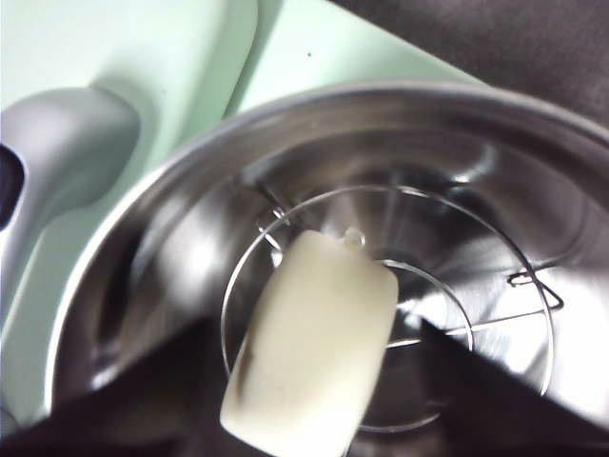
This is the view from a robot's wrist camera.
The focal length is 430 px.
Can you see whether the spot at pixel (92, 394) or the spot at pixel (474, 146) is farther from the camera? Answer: the spot at pixel (474, 146)
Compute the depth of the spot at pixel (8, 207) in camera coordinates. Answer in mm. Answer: 107mm
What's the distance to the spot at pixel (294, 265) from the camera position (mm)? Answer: 113mm
